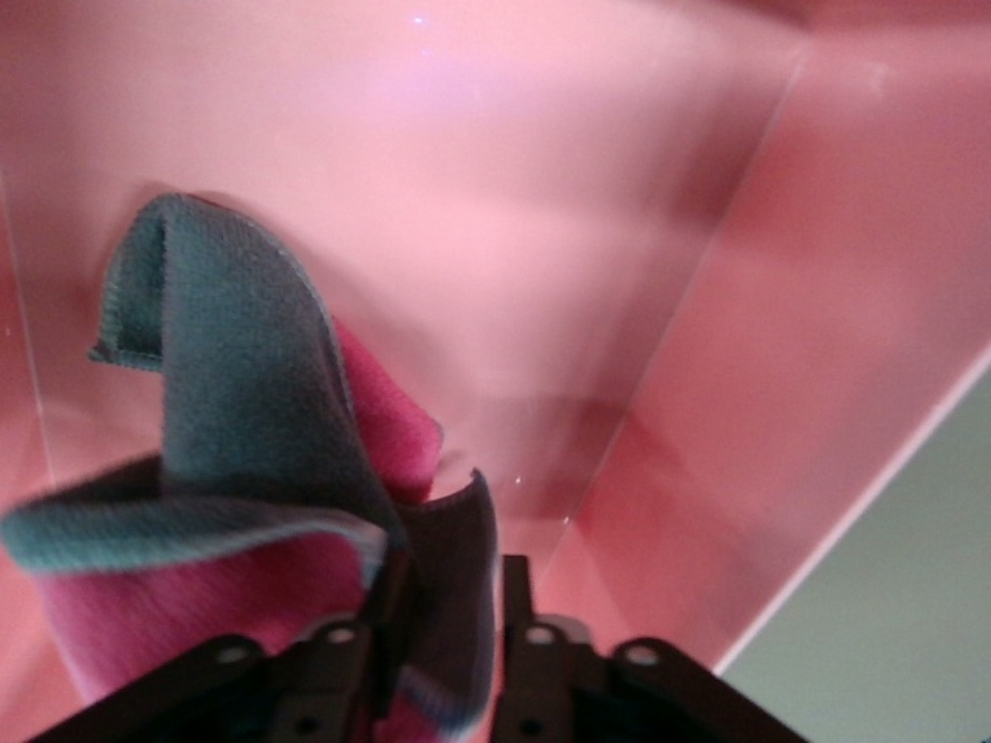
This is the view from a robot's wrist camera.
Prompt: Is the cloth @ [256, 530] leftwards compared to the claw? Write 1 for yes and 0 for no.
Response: 1

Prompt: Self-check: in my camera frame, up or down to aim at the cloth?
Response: Up.

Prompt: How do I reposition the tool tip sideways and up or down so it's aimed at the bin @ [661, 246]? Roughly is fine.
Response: 7 centimetres to the right / 10 centimetres up.

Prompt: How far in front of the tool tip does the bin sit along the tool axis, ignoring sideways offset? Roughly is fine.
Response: About 5 centimetres.

